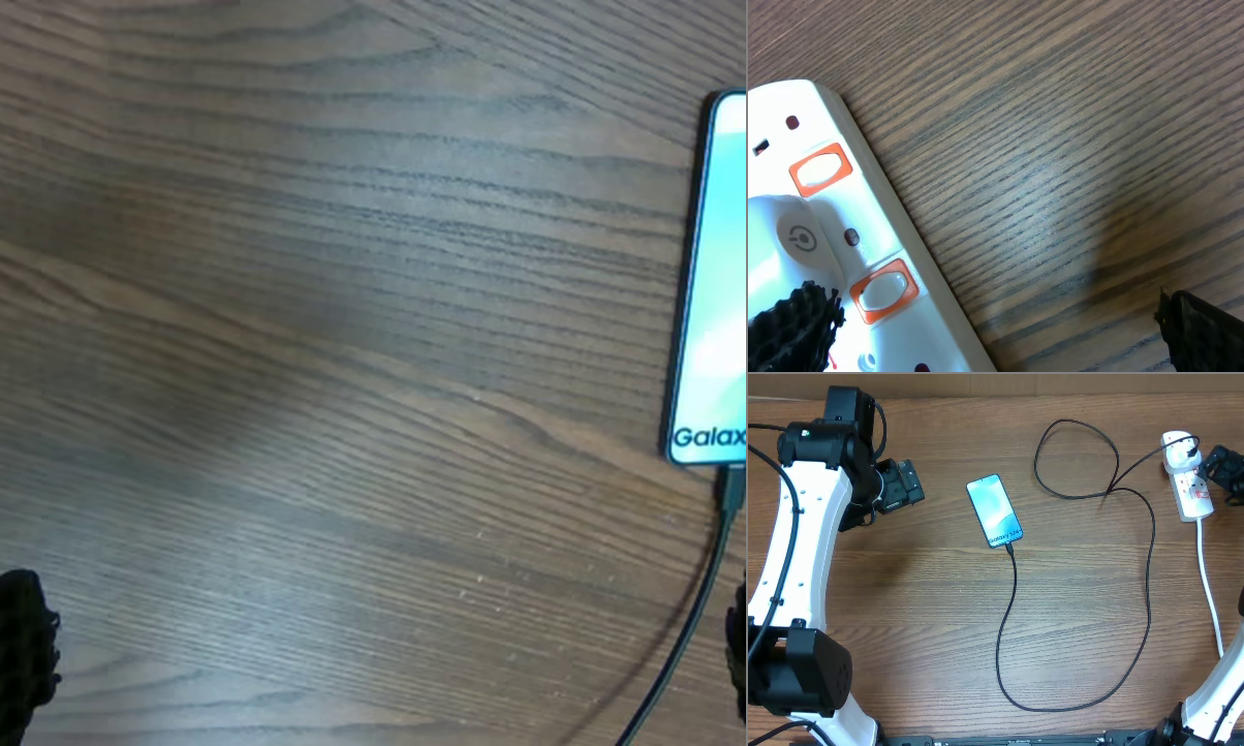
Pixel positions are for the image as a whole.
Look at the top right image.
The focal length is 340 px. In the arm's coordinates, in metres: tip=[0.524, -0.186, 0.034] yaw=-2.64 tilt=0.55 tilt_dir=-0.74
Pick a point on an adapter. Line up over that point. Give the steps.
Adapter: pixel (749, 243)
Where the gripper would land: (1024, 280)
Offset right in the image: about -0.071 m
Offset up in the image: about 0.017 m
Image right, in the arm's axes = (cos(yaw), sin(yaw)) = (cos(-2.64), sin(-2.64)) = (-0.877, -0.481)
Image up, in the arm's axes = (-sin(yaw), cos(yaw)) = (0.481, -0.877)
Move = offset right * image right + offset up * image up = -0.071 * (-0.877, -0.481) + 0.017 * (0.481, -0.877) = (0.070, 0.019) m
Target = tip + move = (0.524, -0.186) + (0.070, 0.019) = (0.594, -0.167) m
Distance to move = sqrt(0.070^2 + 0.019^2) = 0.073 m
Lined up before the move (within 0.02 m)? 0.073 >= 0.02, so no
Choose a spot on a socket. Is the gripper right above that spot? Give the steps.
Socket: pixel (901, 238)
Where the gripper would land: (1024, 280)
Offset right in the image: about -0.045 m
Offset up in the image: about 0.017 m
Image right, in the arm's axes = (cos(yaw), sin(yaw)) = (cos(-2.64), sin(-2.64)) = (-0.877, -0.481)
Image up, in the arm's axes = (-sin(yaw), cos(yaw)) = (0.481, -0.877)
Move = offset right * image right + offset up * image up = -0.045 * (-0.877, -0.481) + 0.017 * (0.481, -0.877) = (0.048, 0.007) m
Target = tip + move = (0.524, -0.186) + (0.048, 0.007) = (0.572, -0.179) m
Distance to move = sqrt(0.048^2 + 0.007^2) = 0.049 m
Lined up (within 0.02 m)? 0.049 >= 0.02, so no
